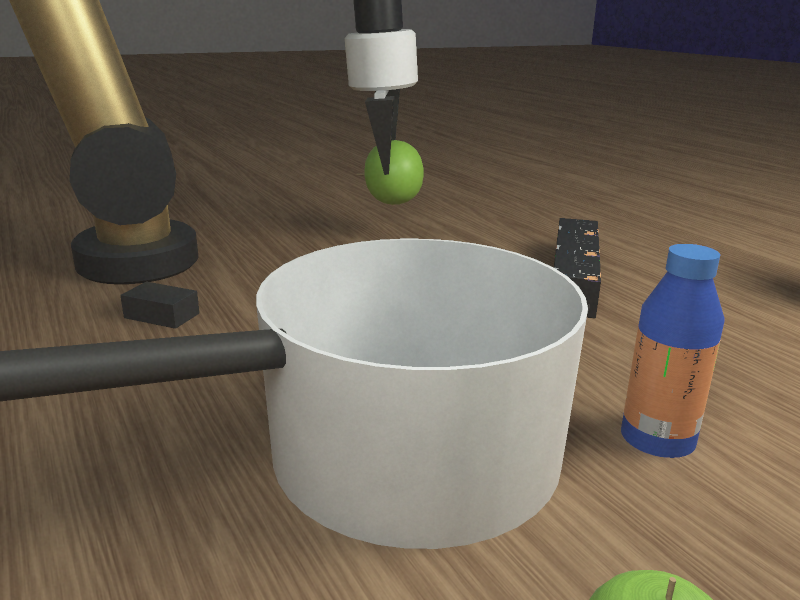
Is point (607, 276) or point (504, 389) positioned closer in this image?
point (504, 389)

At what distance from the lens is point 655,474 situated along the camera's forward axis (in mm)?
448

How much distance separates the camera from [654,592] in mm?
283

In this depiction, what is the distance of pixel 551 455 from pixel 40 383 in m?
0.27

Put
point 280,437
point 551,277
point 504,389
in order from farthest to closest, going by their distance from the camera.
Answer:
1. point 551,277
2. point 280,437
3. point 504,389

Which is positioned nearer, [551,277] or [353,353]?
[551,277]

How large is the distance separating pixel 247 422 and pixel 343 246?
144 mm

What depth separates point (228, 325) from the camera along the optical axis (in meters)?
0.64

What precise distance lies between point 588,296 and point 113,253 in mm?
479

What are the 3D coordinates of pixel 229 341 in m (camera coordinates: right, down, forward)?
(-0.087, 0.021, 0.353)

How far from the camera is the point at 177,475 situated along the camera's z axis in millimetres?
440

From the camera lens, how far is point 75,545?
38.3 cm

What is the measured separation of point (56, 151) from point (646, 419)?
1.25 metres

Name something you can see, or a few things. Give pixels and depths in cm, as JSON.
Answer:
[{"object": "bottle", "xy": [674, 355], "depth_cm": 43.6}, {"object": "pot", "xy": [383, 419], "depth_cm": 35.1}]

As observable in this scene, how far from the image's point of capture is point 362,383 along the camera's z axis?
0.34 metres

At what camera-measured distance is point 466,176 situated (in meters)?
1.19

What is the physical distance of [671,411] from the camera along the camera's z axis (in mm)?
451

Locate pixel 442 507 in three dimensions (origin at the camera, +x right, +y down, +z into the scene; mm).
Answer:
(23, 112, 373)
